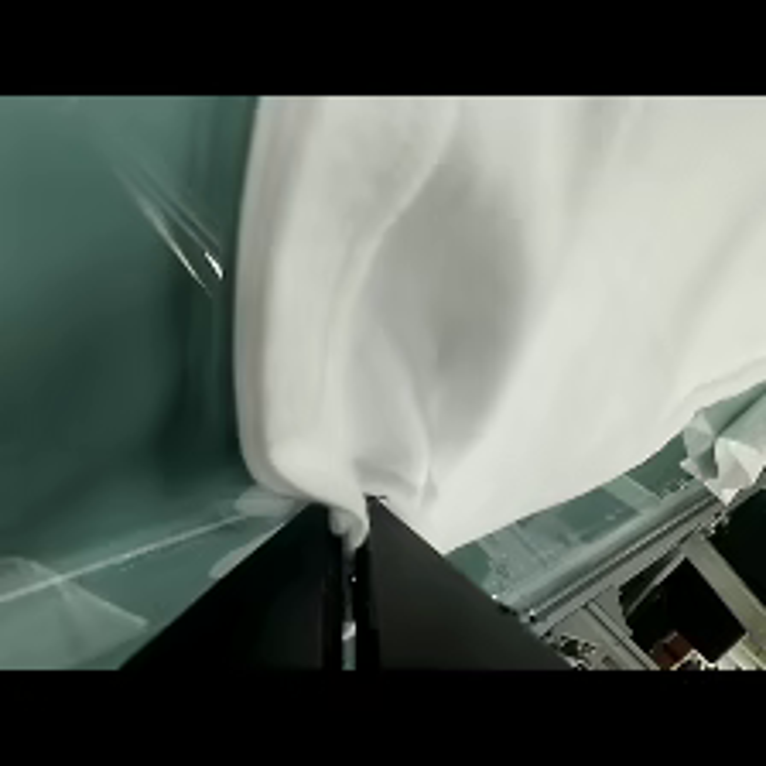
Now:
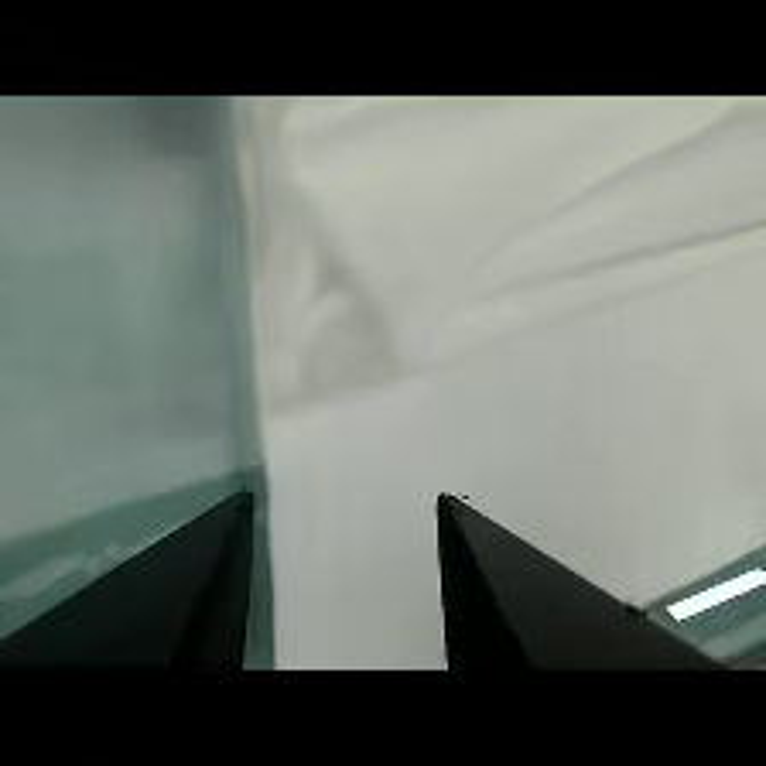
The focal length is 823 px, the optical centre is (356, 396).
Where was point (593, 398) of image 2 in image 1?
out of view
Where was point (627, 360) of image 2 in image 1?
out of view
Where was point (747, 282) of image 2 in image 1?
out of view
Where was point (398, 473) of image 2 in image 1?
out of view
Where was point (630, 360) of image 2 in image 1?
out of view
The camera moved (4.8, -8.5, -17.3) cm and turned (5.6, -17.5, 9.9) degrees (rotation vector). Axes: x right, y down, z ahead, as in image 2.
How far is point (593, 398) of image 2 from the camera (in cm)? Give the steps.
Same point in image 1: out of view, so can't triangulate
Depth ≈ 30.3 cm
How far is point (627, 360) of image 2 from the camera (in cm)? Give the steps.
Same point in image 1: out of view, so can't triangulate
Depth ≈ 30.1 cm
